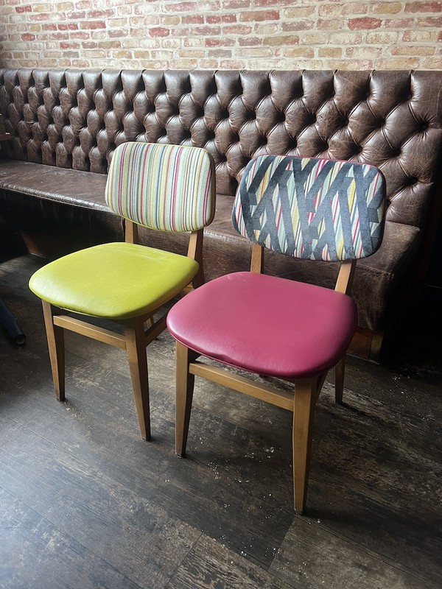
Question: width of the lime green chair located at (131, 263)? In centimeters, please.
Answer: 38

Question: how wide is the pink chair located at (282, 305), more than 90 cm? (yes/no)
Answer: no

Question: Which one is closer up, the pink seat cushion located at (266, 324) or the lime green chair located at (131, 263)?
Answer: pink seat cushion

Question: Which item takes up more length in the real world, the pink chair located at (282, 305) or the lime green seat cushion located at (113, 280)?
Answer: pink chair

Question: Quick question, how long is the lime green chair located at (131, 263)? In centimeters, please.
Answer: 83

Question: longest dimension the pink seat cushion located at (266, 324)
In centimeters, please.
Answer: 46

